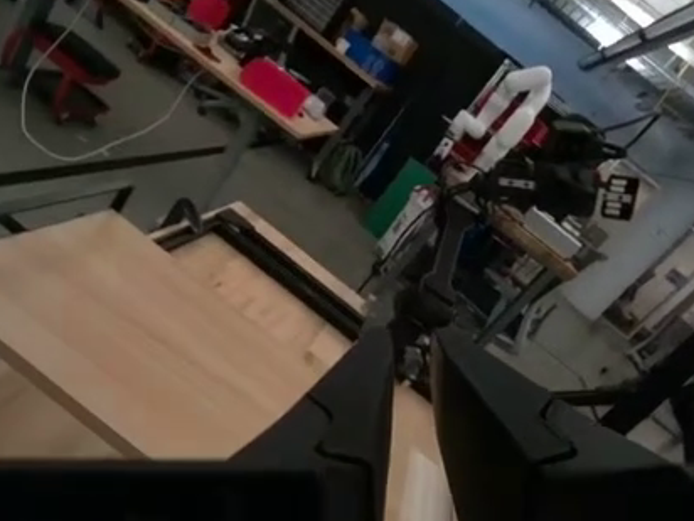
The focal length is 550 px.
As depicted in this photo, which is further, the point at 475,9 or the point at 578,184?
the point at 475,9

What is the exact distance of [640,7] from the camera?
407.5 cm

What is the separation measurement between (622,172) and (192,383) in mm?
583

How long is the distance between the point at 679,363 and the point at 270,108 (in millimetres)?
2020

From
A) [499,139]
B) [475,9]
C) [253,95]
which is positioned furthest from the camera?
[475,9]

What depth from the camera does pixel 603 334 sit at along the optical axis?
4.437 m

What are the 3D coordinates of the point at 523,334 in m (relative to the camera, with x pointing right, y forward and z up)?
(1.246, 3.821, -0.525)

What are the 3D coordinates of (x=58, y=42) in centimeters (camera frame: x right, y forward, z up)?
(-158.5, 302.2, 119.3)

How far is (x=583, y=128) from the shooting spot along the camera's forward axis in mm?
694

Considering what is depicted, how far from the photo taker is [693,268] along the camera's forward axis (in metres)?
4.408

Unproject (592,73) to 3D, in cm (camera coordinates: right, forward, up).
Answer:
(212.4, 465.0, 162.0)

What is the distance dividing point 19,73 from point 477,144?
2594 mm

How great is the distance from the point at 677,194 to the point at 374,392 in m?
5.262

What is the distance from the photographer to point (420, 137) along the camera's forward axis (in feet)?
15.426

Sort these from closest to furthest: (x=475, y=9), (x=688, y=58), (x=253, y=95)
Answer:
1. (x=253, y=95)
2. (x=688, y=58)
3. (x=475, y=9)

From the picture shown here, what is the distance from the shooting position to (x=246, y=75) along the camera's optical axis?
2519 millimetres

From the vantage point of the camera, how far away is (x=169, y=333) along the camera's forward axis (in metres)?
0.424

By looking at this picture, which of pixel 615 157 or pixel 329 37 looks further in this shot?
pixel 329 37

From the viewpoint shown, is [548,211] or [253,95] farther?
[253,95]

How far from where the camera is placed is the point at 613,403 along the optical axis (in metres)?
0.937

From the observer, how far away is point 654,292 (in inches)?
177.97

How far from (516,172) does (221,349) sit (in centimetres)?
45.2

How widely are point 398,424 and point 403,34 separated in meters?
4.208
